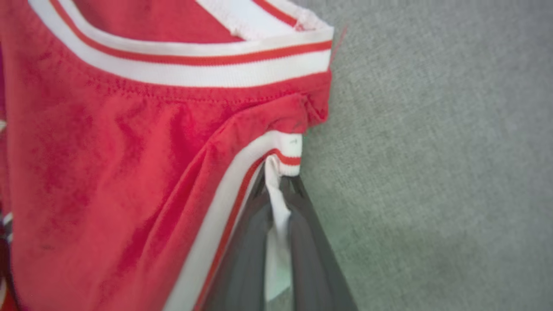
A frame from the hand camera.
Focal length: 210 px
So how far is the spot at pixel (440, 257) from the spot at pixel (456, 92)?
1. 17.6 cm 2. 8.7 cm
2
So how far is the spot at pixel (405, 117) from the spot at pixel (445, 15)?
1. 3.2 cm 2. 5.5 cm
2
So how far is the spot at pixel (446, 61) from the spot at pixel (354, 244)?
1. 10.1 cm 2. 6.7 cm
1
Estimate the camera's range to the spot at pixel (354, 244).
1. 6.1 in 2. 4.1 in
2
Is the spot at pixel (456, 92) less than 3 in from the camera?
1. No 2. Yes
1
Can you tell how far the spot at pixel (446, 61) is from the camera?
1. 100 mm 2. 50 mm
1
